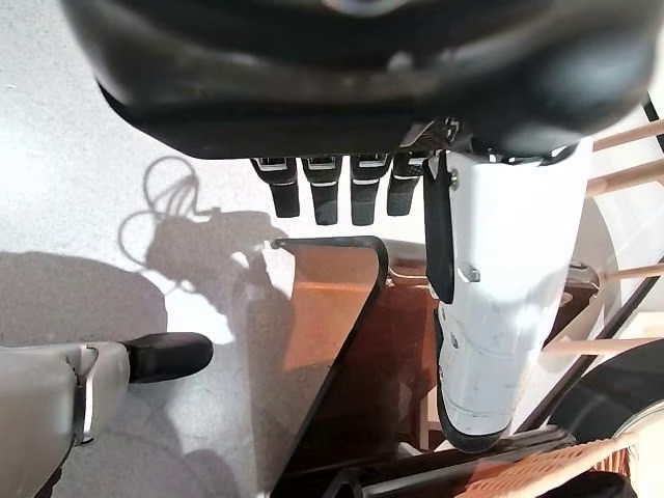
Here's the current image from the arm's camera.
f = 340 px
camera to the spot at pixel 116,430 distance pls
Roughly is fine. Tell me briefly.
43 cm, roughly.
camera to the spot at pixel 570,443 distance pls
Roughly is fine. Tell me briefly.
34 cm, roughly.
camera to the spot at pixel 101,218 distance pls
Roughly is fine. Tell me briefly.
47 cm, roughly.
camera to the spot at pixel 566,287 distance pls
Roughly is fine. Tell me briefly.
35 cm, roughly.
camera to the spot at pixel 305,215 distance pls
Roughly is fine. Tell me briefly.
61 cm, roughly.
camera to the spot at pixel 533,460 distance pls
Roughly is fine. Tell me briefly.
29 cm, roughly.
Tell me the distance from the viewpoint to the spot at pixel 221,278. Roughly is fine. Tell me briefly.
Maybe 53 cm.
